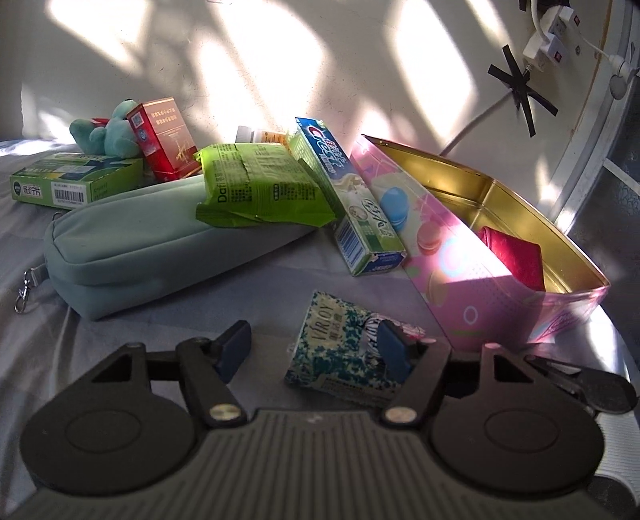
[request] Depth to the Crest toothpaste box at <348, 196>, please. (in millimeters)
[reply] 250
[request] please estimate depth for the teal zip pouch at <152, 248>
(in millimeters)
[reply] 147
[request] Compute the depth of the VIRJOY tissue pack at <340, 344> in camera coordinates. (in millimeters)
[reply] 147
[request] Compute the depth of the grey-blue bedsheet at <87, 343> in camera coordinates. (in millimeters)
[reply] 124
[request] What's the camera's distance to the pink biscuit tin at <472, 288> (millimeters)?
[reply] 186
